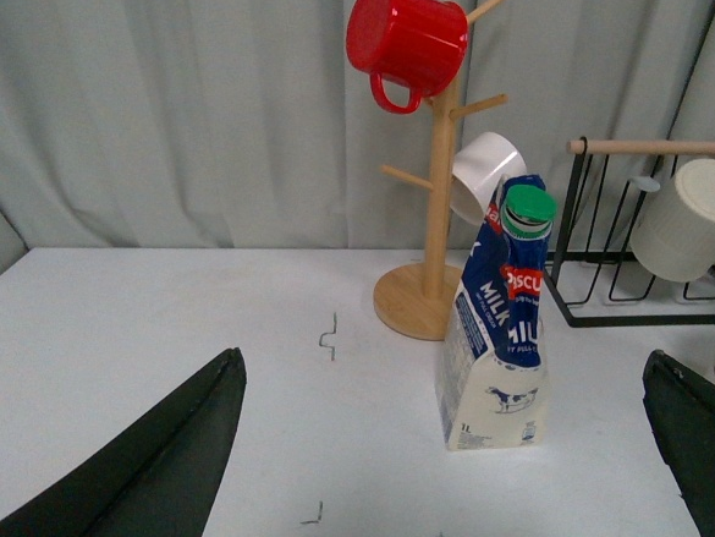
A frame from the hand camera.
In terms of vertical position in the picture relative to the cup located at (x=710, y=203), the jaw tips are further down.
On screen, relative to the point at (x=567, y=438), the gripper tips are higher.
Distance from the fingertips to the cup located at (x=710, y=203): 411 mm.
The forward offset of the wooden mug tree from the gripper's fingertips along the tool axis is 354 mm.
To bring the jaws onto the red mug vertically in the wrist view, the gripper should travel 26 mm up.
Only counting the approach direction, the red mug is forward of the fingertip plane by 297 mm.
